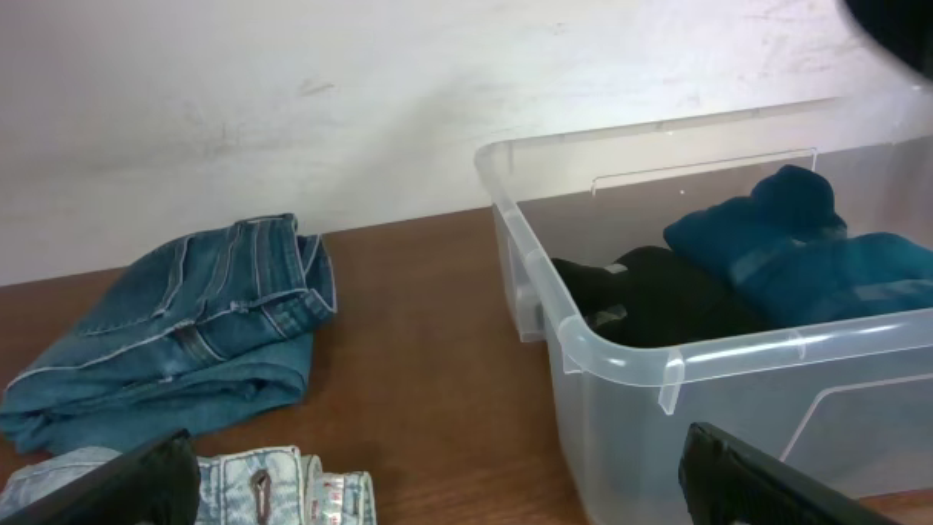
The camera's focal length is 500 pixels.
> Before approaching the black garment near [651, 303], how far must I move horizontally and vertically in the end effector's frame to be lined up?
Right: 13.1 cm and down: 8.0 cm.
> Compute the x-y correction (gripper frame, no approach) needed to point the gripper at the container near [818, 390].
Right: 14.4 cm and down: 5.0 cm.
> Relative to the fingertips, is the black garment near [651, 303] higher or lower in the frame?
Higher.
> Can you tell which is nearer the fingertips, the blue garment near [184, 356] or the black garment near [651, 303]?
The black garment.
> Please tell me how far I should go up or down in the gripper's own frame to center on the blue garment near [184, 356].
Down: 12.8 cm.
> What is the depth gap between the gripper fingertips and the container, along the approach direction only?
About 8.0 cm.
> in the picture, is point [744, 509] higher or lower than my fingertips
Lower.
